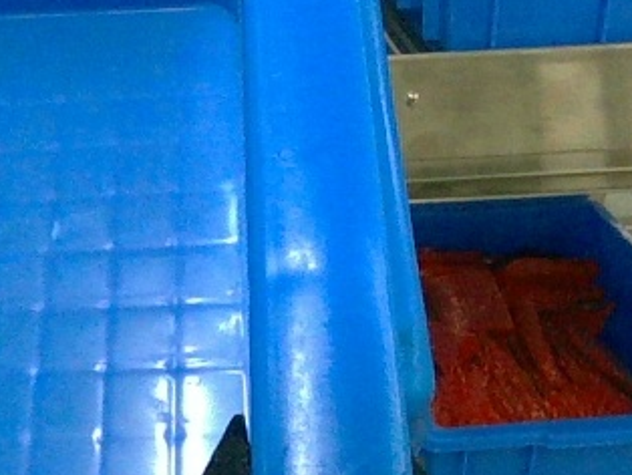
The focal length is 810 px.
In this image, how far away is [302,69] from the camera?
0.324 feet

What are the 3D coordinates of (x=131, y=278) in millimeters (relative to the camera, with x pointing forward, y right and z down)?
(260, -60, 14)

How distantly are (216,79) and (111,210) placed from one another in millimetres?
64

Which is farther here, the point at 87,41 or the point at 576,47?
the point at 576,47

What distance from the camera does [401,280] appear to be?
0.293 feet

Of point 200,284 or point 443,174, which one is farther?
point 443,174

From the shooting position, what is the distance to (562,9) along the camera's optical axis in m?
0.498

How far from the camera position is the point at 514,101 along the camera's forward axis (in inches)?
20.51

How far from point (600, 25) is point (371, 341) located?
1.547 feet

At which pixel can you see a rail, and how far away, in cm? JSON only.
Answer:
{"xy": [618, 111], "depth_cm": 52.9}

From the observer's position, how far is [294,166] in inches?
3.69

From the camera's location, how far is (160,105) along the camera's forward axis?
0.290 m

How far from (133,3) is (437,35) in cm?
27.4

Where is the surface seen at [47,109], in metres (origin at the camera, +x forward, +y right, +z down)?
(0.286, -0.098, -0.047)

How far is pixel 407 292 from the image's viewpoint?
89 mm

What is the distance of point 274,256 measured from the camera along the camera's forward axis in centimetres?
8.9

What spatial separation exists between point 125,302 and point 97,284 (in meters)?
0.012

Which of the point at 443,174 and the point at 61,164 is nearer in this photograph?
the point at 61,164
